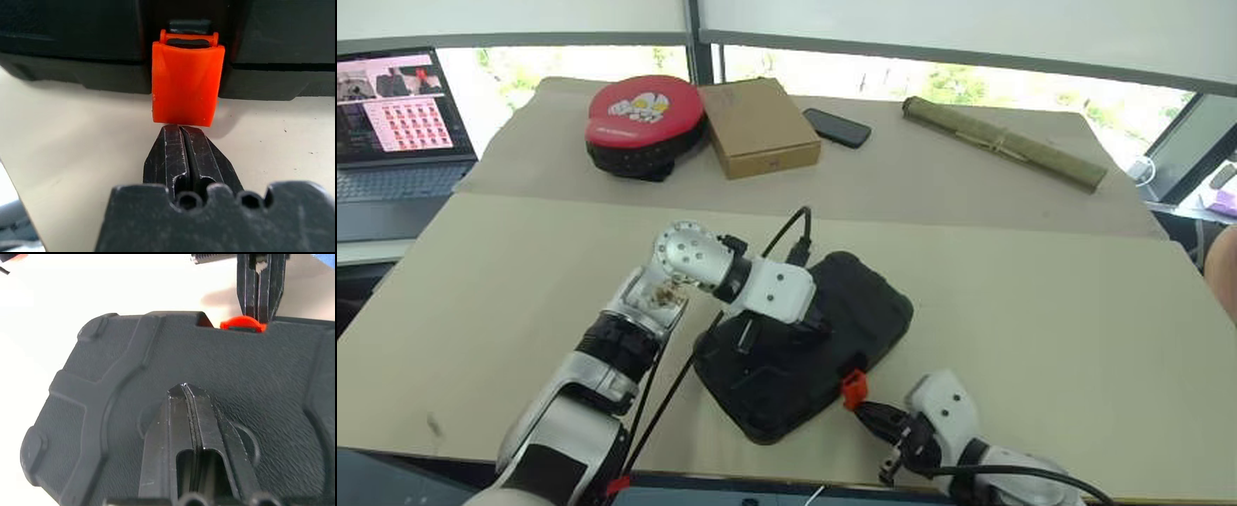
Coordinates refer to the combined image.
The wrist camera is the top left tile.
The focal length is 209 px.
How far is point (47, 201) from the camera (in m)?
0.101
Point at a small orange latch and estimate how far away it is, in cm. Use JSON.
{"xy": [184, 84], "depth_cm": 7.9}
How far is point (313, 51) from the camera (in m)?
0.074
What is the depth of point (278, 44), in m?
0.073
